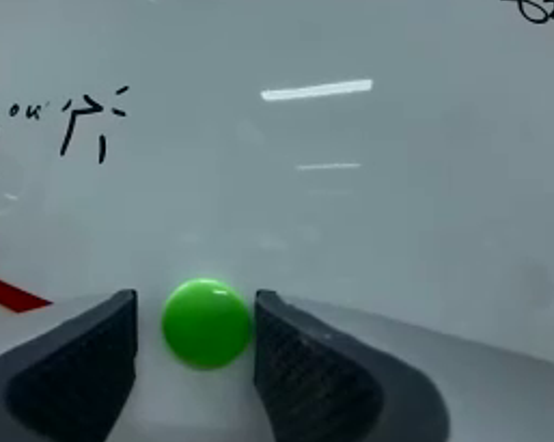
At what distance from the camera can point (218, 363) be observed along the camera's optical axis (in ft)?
0.384

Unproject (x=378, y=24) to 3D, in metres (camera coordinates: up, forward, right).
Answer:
(0.087, 0.134, 0.051)

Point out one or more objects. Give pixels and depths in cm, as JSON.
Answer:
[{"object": "green magnet", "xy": [205, 324], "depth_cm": 12.8}]

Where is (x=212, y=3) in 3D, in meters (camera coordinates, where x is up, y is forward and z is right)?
(0.105, 0.132, -0.028)

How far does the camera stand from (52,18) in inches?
5.02

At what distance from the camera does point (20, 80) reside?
123mm

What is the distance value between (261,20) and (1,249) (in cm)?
16.1

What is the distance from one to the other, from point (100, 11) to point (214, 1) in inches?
2.51

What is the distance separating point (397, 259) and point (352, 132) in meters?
0.051

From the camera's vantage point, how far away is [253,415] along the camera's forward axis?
116 mm

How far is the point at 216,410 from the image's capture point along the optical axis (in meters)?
0.115

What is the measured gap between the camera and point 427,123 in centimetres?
13.0

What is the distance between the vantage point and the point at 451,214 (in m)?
0.127

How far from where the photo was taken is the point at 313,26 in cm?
13.3

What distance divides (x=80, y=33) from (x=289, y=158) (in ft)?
0.414
